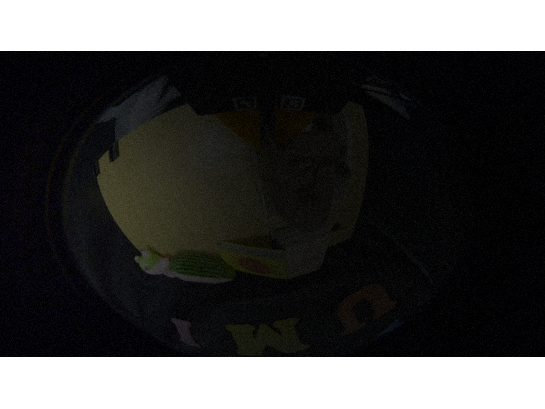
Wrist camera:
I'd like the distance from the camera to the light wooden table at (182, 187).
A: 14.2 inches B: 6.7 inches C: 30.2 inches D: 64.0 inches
A

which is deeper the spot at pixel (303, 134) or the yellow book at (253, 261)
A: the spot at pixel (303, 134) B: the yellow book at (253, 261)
B

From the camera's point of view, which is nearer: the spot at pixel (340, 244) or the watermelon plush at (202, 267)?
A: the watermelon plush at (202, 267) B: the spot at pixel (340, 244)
A

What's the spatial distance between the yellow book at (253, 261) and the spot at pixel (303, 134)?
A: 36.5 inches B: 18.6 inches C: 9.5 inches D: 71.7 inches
B

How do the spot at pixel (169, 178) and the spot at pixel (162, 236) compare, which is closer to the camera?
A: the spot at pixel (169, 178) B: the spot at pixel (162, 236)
A

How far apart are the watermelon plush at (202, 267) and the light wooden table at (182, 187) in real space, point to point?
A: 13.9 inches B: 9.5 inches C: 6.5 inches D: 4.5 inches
A

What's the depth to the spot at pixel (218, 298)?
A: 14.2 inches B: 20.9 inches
B

